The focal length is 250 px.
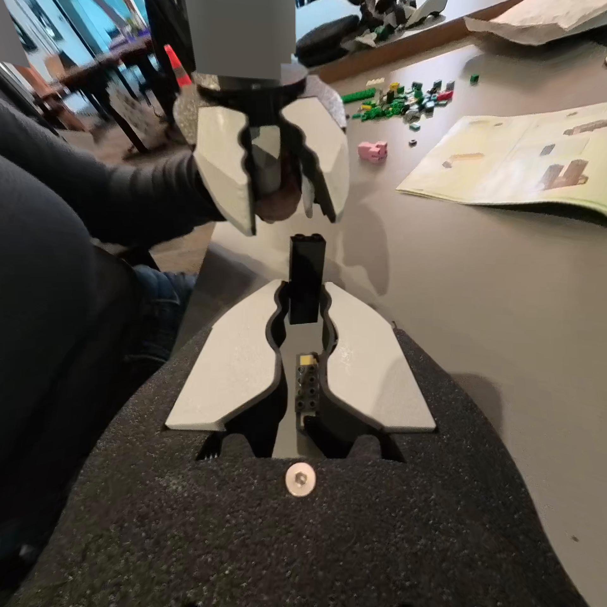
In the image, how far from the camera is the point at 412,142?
13.62 inches

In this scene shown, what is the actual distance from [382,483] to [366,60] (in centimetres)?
76.2

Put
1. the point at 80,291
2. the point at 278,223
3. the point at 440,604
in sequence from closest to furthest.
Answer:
the point at 440,604 → the point at 80,291 → the point at 278,223

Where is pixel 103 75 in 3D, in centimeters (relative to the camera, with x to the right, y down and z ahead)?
(-224.7, -255.9, 285.8)

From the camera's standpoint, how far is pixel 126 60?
2791 millimetres

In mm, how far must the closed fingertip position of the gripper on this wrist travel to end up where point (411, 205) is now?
206

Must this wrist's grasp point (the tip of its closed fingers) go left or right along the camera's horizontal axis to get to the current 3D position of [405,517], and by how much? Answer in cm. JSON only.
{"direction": "right", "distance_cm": 1.8}

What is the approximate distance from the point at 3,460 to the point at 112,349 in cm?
10.4

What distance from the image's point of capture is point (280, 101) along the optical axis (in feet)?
0.522

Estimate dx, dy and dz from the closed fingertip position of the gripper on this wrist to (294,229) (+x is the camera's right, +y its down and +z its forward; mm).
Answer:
(-11, -81, 169)

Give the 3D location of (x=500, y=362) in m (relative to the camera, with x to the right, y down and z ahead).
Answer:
(0.132, 0.039, 0.170)

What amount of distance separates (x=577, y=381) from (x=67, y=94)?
507.8 centimetres

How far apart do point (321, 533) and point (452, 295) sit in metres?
0.207

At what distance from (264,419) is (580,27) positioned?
65.5 centimetres

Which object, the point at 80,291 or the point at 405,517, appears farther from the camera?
the point at 80,291

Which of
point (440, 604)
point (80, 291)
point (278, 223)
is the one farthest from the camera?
point (278, 223)

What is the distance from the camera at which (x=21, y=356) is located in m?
0.180

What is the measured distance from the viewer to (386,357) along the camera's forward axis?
0.270ft

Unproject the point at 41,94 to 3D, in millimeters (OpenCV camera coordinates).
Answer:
(-3233, -2581, 3147)

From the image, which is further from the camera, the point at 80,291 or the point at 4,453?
the point at 80,291

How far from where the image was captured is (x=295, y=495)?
0.158ft

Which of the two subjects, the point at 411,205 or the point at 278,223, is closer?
the point at 411,205

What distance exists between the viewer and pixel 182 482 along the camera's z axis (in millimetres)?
49

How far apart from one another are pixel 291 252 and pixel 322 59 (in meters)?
0.699

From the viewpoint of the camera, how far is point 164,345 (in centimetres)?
31.1

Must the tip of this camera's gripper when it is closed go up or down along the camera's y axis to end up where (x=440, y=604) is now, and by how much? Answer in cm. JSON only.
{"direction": "down", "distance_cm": 5.3}

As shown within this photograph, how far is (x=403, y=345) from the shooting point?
0.087 metres
